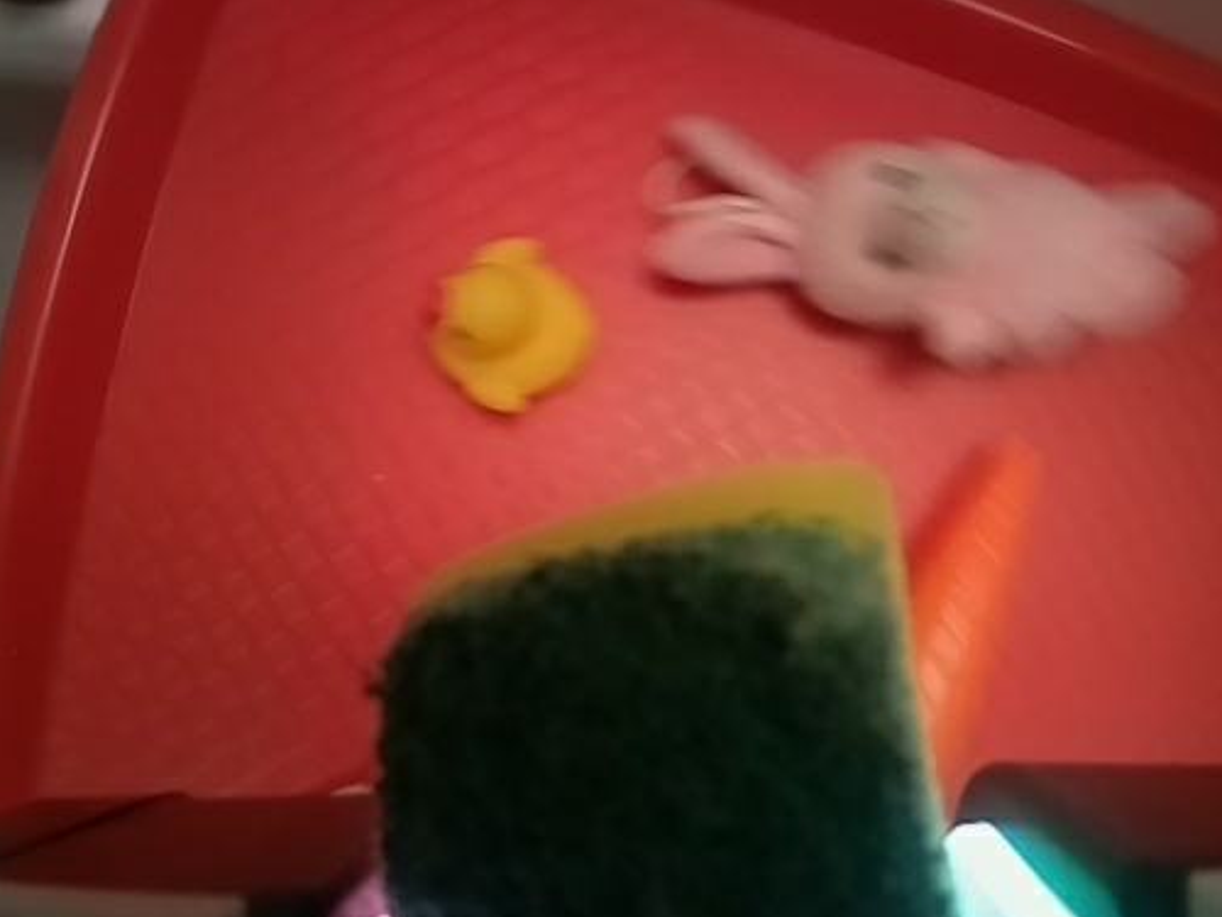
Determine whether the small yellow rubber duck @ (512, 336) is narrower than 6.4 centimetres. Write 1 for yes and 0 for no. 1
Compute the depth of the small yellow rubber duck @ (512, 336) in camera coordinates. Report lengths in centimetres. Roughly 17.2 centimetres
